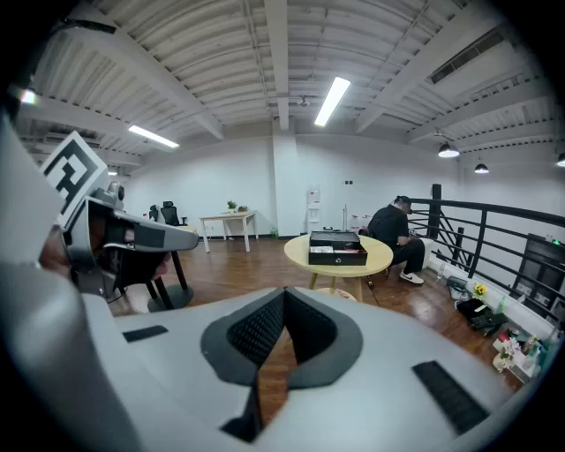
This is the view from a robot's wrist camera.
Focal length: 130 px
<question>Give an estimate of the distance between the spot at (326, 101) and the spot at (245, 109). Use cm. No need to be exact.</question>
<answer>173 cm.</answer>
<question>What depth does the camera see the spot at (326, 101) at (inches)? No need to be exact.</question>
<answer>59 in.</answer>
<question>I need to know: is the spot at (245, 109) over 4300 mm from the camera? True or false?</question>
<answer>False.</answer>
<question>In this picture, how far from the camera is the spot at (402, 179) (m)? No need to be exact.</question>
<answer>2.87 m.</answer>
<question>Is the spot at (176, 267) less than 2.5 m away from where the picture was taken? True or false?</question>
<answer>True.</answer>
